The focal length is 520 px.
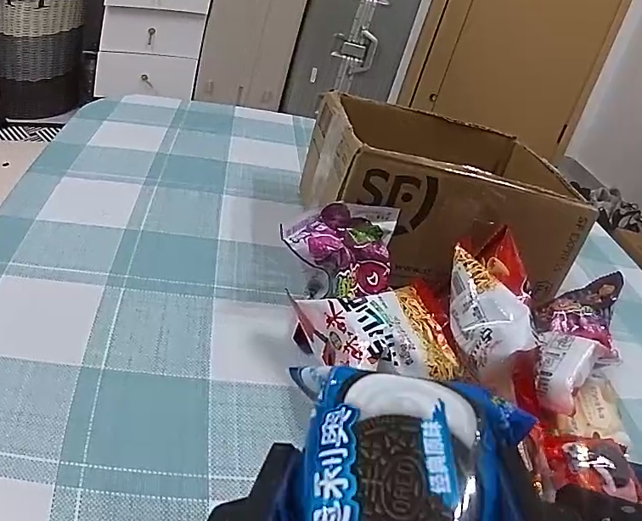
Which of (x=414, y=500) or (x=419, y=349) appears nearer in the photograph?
(x=414, y=500)

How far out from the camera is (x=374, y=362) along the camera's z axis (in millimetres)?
268

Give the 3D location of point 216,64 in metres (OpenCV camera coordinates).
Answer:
(-0.360, -0.655, 1.641)

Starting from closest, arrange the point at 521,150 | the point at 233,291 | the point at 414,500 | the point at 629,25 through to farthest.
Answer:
1. the point at 414,500
2. the point at 233,291
3. the point at 521,150
4. the point at 629,25

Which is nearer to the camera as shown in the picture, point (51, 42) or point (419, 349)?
point (419, 349)

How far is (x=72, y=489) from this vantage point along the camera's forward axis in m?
0.208

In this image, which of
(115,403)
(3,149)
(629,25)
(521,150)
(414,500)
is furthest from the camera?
(629,25)

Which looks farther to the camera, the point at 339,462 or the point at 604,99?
the point at 604,99

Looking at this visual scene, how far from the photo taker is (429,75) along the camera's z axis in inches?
88.30

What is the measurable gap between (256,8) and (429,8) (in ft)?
2.891

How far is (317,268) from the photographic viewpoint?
33.5cm

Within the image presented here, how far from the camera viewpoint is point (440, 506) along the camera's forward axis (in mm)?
93

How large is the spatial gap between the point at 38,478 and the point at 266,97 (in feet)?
5.434

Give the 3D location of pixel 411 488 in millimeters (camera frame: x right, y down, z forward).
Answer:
(17, 45, 97)

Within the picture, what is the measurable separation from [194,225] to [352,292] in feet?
0.523

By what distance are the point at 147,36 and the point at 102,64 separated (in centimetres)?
18.2

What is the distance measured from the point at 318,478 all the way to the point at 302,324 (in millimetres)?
211

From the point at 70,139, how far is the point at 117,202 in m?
0.152

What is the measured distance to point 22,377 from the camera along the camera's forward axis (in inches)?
9.93

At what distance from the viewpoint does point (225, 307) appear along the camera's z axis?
343 mm

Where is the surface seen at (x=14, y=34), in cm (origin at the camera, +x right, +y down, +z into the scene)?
(-105.3, -78.3, 142.8)

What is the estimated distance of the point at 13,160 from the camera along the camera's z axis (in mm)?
1371

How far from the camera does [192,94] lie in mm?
1694
